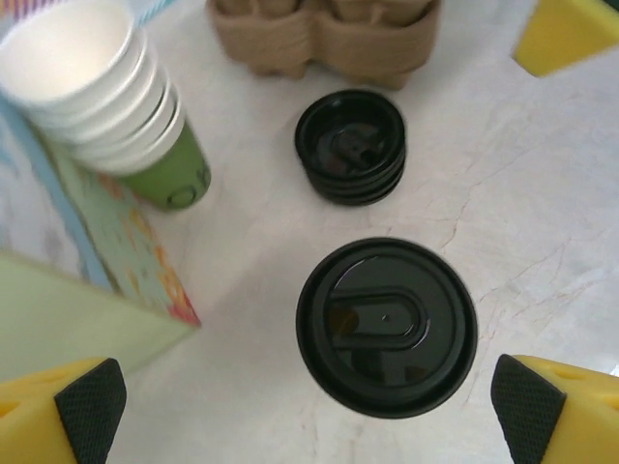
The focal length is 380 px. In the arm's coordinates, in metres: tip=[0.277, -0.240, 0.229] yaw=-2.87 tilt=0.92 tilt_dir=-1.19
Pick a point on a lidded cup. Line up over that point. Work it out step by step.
Lidded cup: pixel (387, 326)
Where the gripper would land: (333, 397)
Gap right in the picture: about 0.027 m
Gap up in the picture: about 0.031 m
Picture right, in the arm's axes = (cos(yaw), sin(yaw)) = (cos(-2.87), sin(-2.87)) = (-0.963, -0.268)
Picture up, in the arm's axes = (-sin(yaw), cos(yaw)) = (0.268, -0.963)
Move = gap right * picture right + gap up * picture up = 0.027 * (-0.963, -0.268) + 0.031 * (0.268, -0.963) = (-0.018, -0.037) m
Target = tip + move = (0.277, -0.240) + (-0.018, -0.037) = (0.259, -0.277) m
Length of the move = sqrt((-0.018)^2 + (-0.037)^2) = 0.041 m
Lined up before moving (within 0.02 m)? 0.041 >= 0.02, so no
